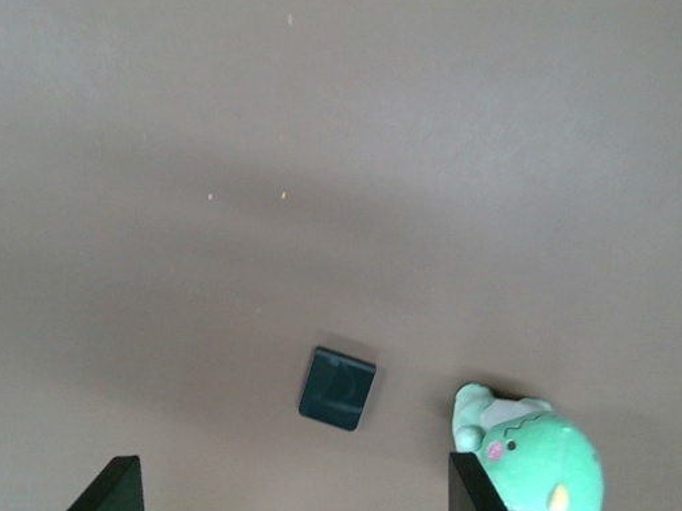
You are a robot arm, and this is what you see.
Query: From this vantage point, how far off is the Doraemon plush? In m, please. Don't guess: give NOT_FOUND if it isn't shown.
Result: NOT_FOUND
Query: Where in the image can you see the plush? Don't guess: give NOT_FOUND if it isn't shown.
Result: (537, 465)
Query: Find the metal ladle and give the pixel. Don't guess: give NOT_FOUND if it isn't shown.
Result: NOT_FOUND
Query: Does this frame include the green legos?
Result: No.
